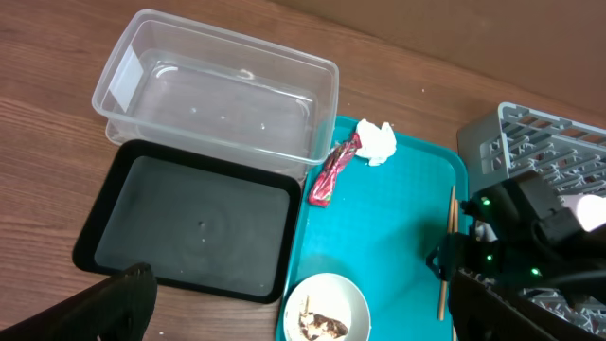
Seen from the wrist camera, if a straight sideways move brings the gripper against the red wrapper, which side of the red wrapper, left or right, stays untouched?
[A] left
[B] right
B
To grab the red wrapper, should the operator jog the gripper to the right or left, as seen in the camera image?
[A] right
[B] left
A
